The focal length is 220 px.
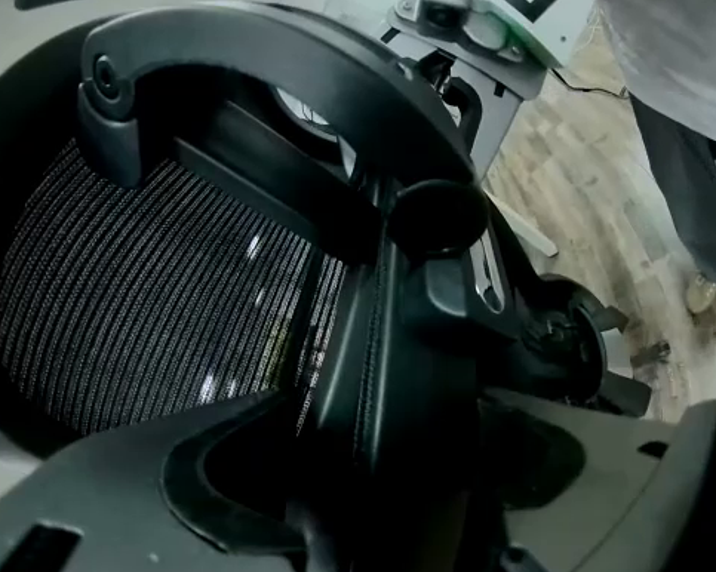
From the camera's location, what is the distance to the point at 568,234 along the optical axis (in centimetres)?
102.4

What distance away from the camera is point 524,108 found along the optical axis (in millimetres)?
1487

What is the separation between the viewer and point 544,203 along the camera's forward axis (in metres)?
1.227

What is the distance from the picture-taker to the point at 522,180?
1.457 meters

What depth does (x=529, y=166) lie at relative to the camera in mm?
1393

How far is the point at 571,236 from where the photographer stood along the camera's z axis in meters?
1.003
